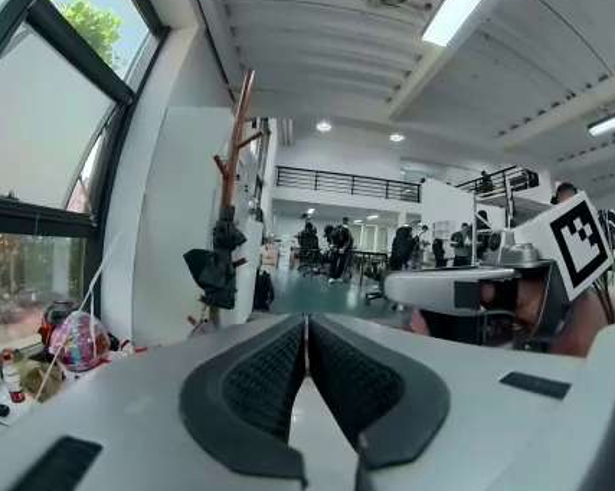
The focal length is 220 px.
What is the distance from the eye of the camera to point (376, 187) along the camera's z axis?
165.10 inches

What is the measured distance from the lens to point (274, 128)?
3.853 m

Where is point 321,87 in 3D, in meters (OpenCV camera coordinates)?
(0.179, -1.785, 2.060)

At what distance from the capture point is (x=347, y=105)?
7.298 feet

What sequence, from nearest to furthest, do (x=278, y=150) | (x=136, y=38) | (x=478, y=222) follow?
(x=136, y=38), (x=478, y=222), (x=278, y=150)

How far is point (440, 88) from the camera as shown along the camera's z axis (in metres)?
1.789

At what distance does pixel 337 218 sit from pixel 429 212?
299.2 centimetres

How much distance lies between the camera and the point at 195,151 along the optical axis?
3.336 ft

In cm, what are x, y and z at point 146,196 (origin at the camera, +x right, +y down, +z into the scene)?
(-88.9, -24.2, 100.4)

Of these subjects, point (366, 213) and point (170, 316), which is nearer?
point (170, 316)

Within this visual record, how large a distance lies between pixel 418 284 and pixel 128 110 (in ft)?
5.339

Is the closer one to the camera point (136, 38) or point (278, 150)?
point (136, 38)

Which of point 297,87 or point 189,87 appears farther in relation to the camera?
point 297,87

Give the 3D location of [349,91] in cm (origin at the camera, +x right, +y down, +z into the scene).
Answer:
(50.5, -176.2, 210.2)

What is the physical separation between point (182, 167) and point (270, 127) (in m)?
3.403

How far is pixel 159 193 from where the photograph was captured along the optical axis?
101.1 cm

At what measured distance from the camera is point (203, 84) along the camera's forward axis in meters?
1.339

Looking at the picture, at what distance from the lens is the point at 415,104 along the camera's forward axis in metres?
2.129

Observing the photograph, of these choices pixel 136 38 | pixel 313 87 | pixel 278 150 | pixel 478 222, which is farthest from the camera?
pixel 278 150

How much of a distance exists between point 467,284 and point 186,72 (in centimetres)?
175.8

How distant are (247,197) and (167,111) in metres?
0.929

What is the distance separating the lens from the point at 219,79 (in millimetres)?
1596

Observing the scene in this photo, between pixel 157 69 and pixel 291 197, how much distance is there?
3197mm
